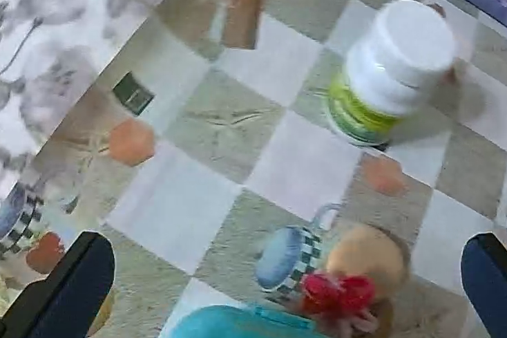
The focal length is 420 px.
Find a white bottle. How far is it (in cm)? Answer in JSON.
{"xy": [391, 70], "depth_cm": 22.7}
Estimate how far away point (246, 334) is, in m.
0.155
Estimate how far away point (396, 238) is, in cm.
27.8
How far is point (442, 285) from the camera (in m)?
0.269
